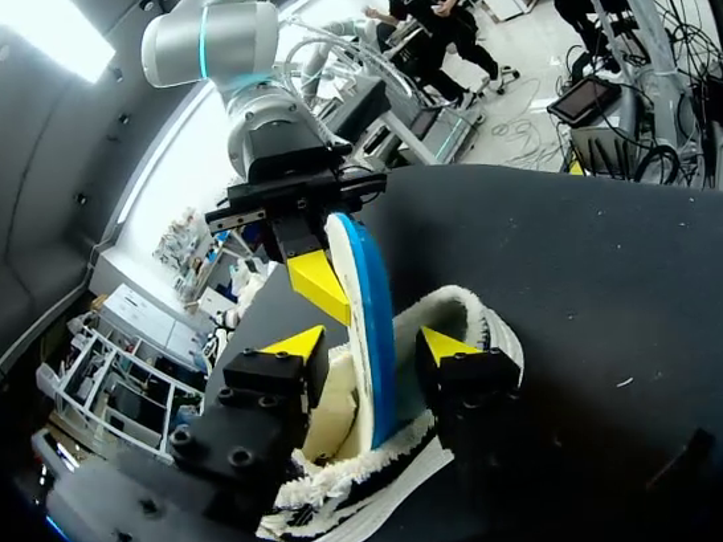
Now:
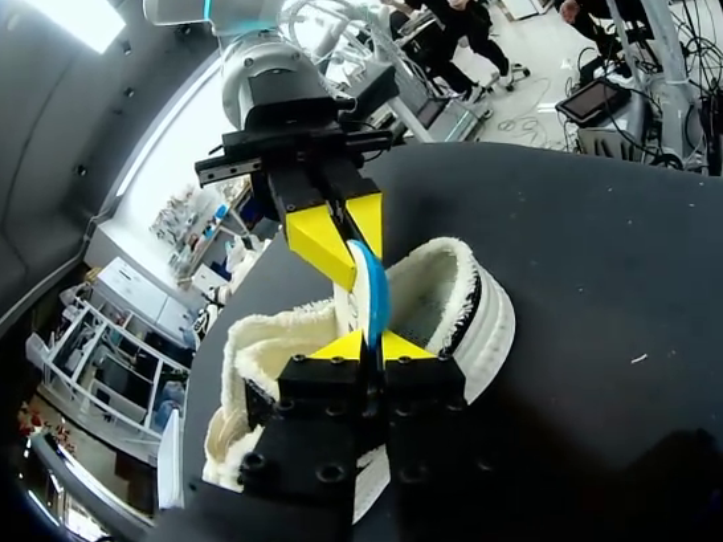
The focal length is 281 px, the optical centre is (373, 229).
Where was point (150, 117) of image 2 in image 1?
[146, 143]
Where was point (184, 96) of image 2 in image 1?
[179, 120]
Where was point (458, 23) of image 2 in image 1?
[445, 30]
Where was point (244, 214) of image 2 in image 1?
[246, 234]
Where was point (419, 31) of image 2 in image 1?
[406, 41]
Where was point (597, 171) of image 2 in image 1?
[587, 193]
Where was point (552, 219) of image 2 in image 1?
[545, 245]
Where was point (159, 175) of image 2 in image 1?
[159, 201]
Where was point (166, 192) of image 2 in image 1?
[167, 217]
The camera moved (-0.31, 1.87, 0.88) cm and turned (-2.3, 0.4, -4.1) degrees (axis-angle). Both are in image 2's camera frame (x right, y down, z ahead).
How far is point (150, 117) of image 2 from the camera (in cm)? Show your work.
Match in image 1: (146, 143)
Lens distortion: too large to triangulate
Estimated depth: about 302.8 cm
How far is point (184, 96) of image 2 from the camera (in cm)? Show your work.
Match in image 1: (179, 120)
Lens distortion: too large to triangulate
Estimated depth: about 320.5 cm
